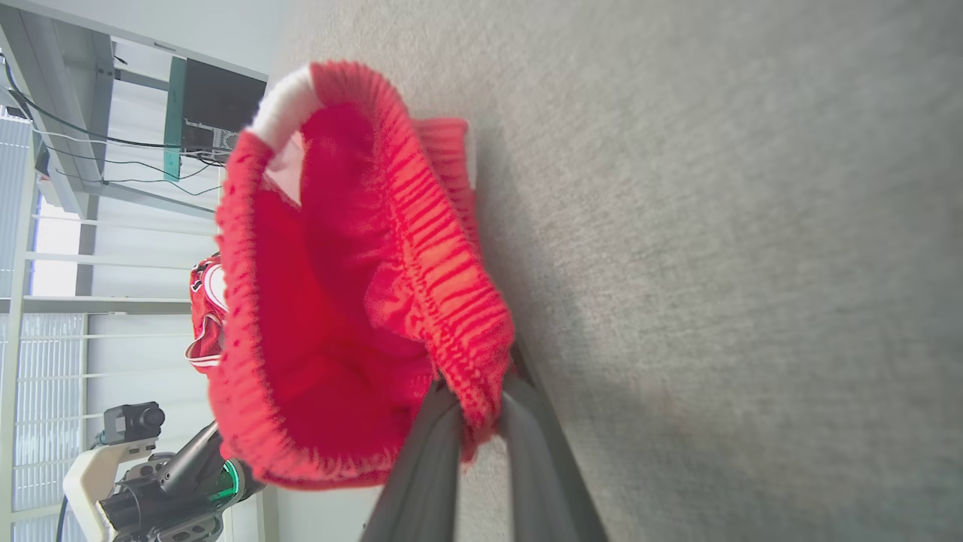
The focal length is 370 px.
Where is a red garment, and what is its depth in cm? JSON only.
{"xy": [369, 311], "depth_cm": 10.8}
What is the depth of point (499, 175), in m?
0.10
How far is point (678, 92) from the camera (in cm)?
6.7
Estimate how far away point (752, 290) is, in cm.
6.3
